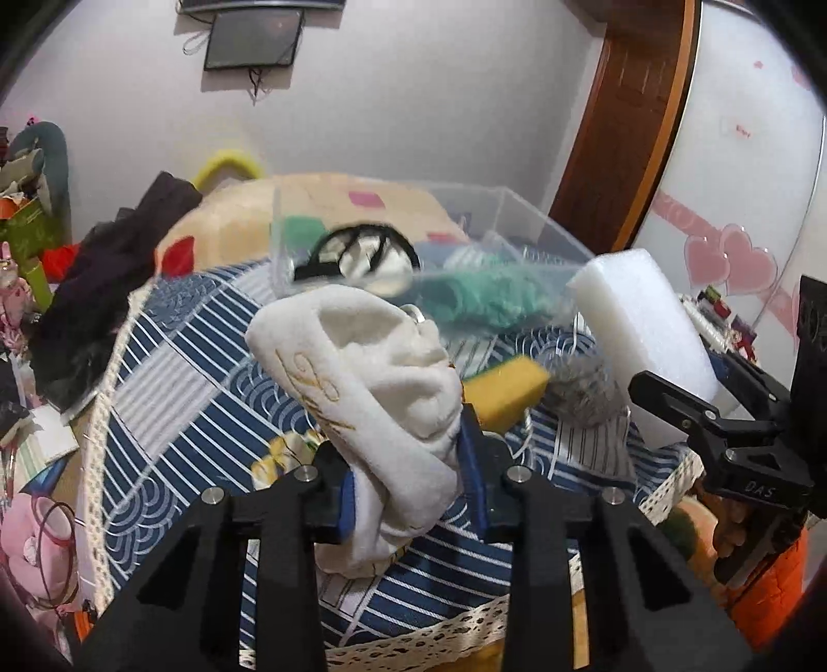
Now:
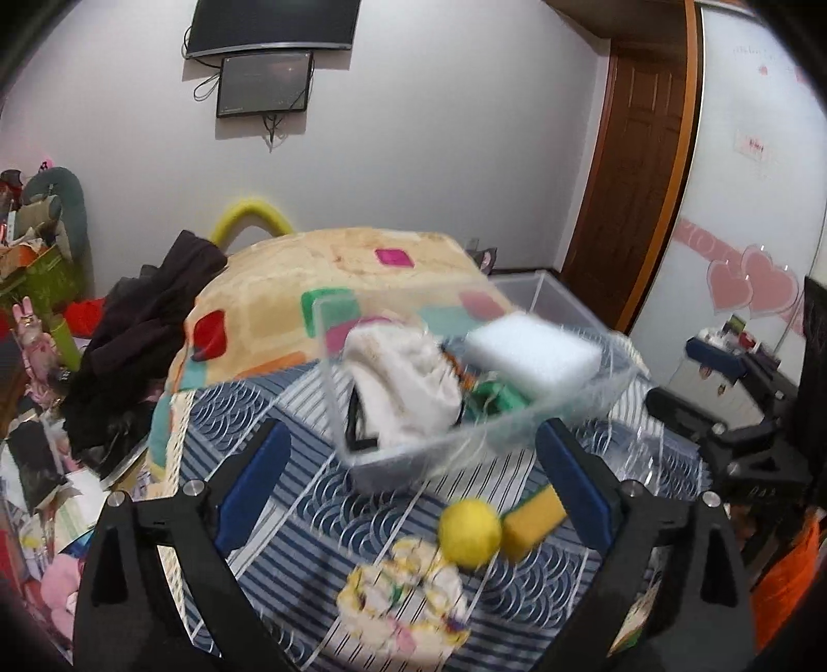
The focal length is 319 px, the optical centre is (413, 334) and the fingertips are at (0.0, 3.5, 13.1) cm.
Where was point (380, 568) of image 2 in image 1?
[306, 440]
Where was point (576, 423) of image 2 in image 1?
[538, 325]
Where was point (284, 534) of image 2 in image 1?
[213, 407]
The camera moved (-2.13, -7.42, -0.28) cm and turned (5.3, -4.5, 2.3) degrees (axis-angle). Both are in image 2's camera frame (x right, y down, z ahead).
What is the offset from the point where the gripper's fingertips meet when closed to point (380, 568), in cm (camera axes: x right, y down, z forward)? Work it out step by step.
Match in image 1: (306, 440)
Lens distortion: too large to triangulate
Estimated depth: about 15.7 cm
Right of the camera: about -2.1 cm
Down from the camera: about 14.6 cm
From the fingertips = (right, down, depth) - fingertips = (-2.1, 14.6, 15.7) - (0.0, 3.5, 13.1) = (-2.1, 11.1, 2.6) cm
Is that point where the fingertips would close? no
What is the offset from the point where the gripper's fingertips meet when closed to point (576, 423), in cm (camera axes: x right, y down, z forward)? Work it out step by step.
Match in image 1: (538, 325)
Lens distortion: too large to triangulate
Estimated depth: about 26.3 cm
Right of the camera: about 15.2 cm
Down from the camera: about 8.4 cm
From the fingertips = (right, down, depth) - fingertips = (15.2, 8.4, 26.3) - (0.0, 3.5, 13.1) = (15.2, 4.9, 13.2) cm
Is that point where the fingertips would close? no
